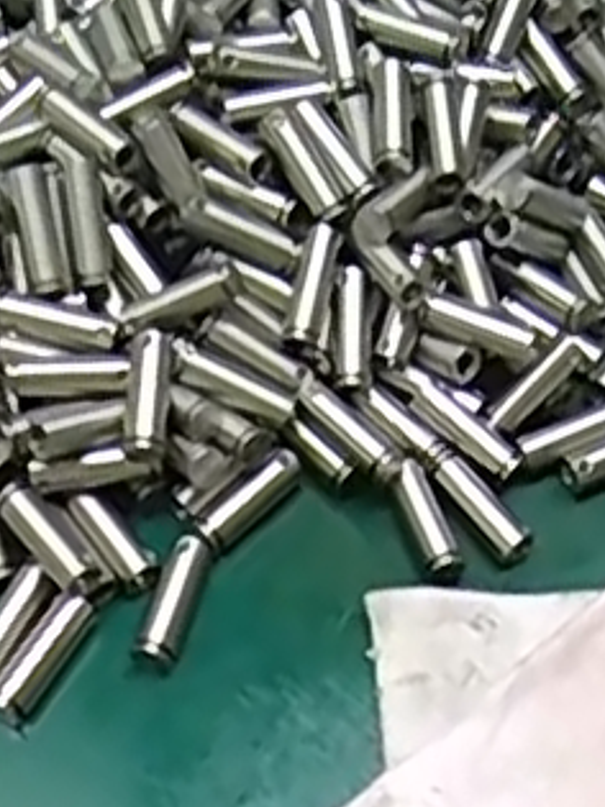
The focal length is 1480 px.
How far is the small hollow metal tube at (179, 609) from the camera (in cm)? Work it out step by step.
Edge pixels: (199, 534), (151, 662)
Real size: about 2.5 cm
Apparent size = sqrt((199 - 151)^2 + (662 - 534)^2) = 137 px
Distance from the camera = focal length * real size / apparent size = 1480 * 2.5 / 137 = 27.0 cm
